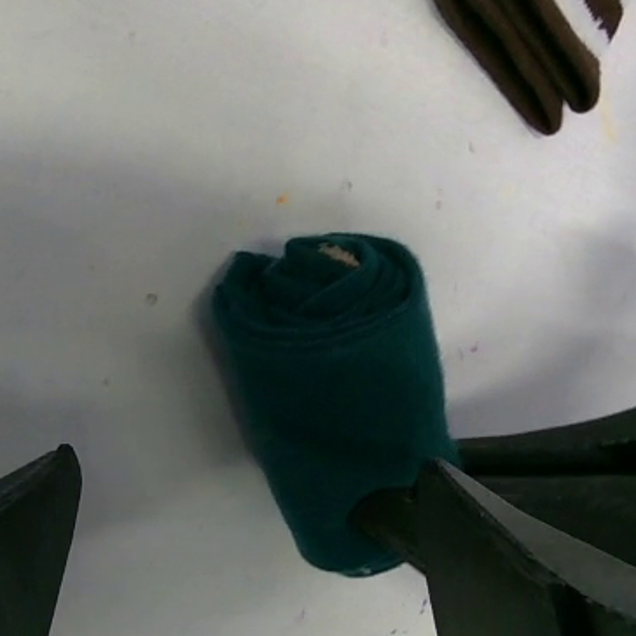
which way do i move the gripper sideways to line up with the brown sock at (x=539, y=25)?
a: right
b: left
a

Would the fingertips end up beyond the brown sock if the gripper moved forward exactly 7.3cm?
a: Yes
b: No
b

